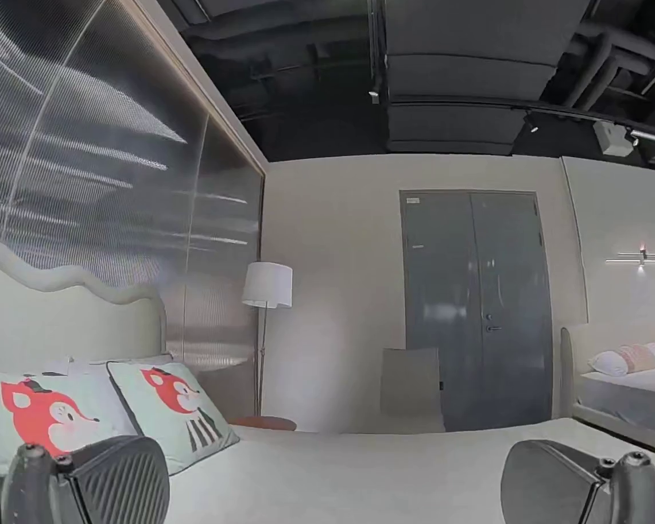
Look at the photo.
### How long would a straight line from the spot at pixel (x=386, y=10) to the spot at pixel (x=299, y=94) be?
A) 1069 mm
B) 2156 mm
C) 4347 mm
B)

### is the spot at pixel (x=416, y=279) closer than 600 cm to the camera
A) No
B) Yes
B)

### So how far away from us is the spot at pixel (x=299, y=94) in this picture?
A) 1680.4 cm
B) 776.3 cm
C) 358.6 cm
C)

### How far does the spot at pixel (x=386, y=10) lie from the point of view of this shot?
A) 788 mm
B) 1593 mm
B)

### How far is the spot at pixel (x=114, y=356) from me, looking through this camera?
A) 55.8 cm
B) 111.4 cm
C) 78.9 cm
B)

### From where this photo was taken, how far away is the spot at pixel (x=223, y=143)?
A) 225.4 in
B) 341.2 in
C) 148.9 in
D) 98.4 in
D)

